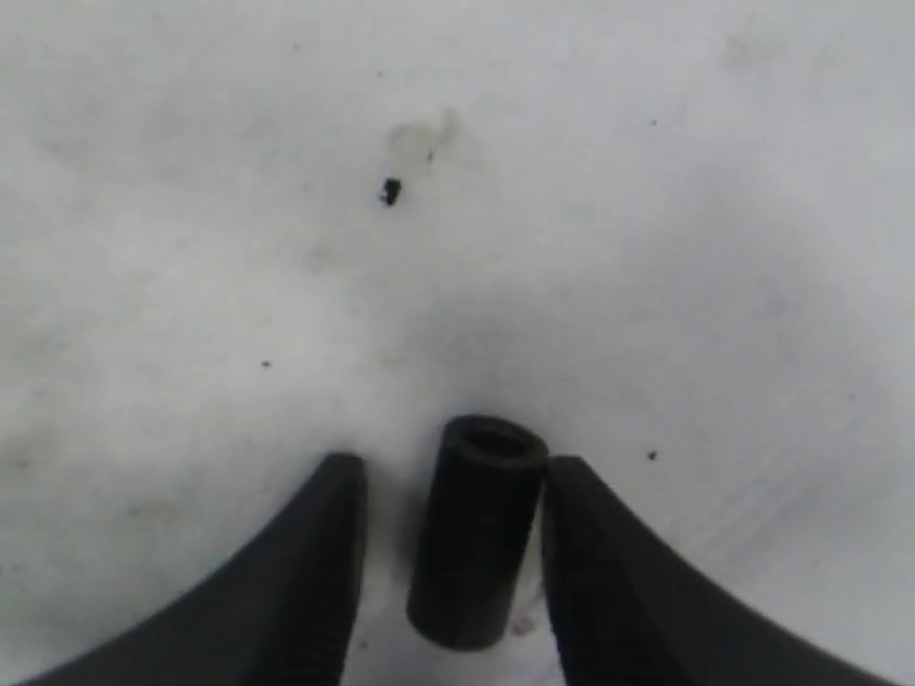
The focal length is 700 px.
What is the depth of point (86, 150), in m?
0.103
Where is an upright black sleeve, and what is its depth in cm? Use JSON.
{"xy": [481, 528], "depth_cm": 11.3}
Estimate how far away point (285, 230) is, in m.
0.112
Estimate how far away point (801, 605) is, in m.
0.160
